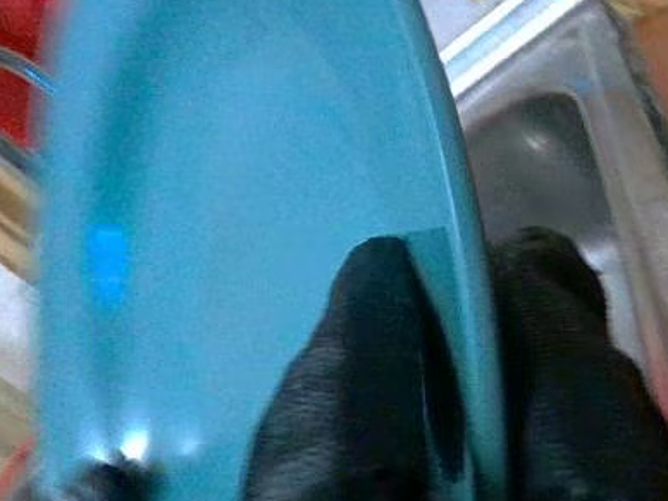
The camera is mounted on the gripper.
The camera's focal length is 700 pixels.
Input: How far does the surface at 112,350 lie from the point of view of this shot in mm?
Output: 237
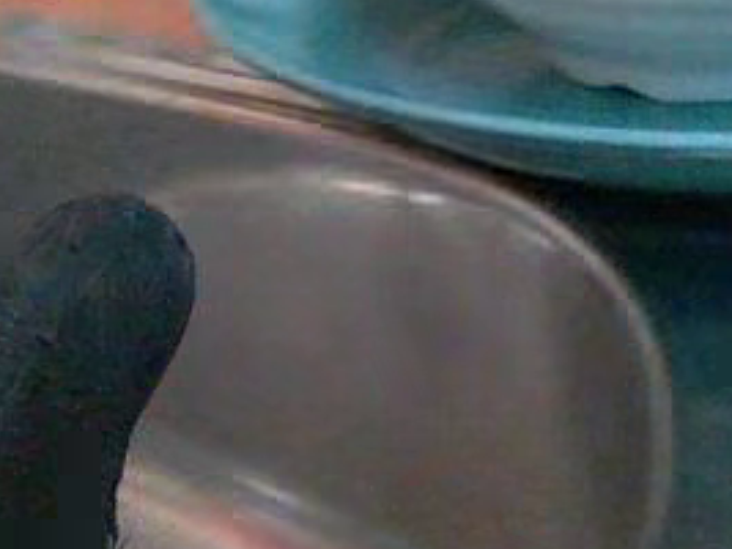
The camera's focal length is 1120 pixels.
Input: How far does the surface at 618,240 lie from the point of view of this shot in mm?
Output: 220
